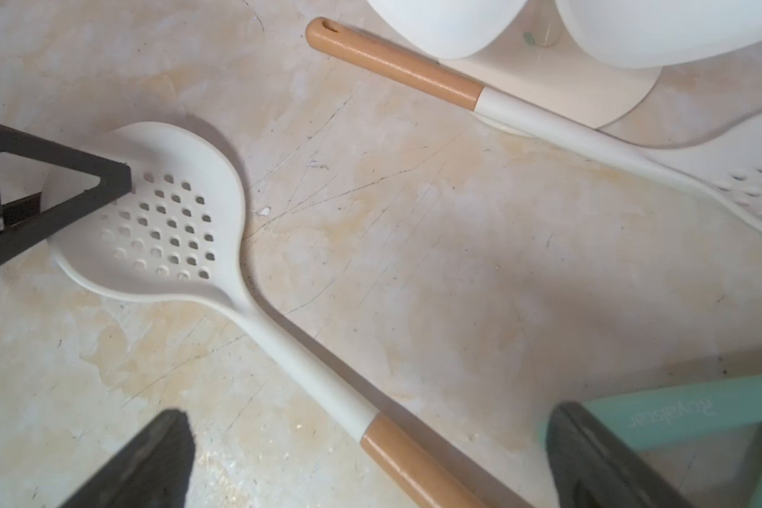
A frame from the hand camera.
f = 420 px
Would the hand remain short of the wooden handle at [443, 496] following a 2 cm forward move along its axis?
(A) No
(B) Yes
(B)
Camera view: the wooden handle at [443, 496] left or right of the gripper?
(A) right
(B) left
(A)
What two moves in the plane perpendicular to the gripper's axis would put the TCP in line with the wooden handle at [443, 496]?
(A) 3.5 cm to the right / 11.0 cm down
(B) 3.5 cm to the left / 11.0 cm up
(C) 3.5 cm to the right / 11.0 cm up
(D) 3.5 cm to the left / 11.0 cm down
(A)
